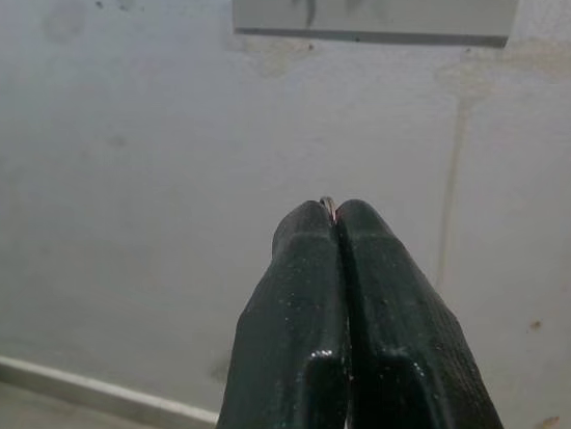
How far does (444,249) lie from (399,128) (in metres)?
0.179

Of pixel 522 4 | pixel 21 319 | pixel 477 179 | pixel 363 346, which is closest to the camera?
pixel 363 346

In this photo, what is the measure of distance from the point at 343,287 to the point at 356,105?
0.461m

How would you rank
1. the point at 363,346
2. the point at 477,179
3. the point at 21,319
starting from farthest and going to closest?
the point at 21,319
the point at 477,179
the point at 363,346

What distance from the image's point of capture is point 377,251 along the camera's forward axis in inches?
2.84

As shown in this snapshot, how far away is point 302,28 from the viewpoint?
1.544 feet

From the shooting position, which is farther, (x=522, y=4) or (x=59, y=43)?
(x=59, y=43)

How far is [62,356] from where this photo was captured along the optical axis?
37.99 inches

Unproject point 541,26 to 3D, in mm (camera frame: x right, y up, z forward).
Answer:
(254, 187, 406)

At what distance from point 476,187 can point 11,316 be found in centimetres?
96.7

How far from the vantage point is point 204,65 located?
0.530 m

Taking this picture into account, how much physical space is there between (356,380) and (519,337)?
638mm

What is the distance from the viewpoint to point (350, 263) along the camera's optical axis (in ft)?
0.240

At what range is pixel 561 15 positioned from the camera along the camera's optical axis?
0.397 meters

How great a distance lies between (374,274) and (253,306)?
0.020m

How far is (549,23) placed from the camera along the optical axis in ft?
1.323

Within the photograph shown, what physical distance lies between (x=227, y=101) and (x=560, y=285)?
48.8cm

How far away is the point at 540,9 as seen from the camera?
15.72 inches

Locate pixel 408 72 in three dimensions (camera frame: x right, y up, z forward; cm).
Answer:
(13.8, 15.9, 46.4)

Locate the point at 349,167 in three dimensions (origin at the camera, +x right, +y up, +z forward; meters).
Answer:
(0.082, 0.060, 0.544)

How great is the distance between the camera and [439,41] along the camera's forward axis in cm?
43.7

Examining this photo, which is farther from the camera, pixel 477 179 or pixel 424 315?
pixel 477 179

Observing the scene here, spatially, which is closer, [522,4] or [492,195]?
[522,4]
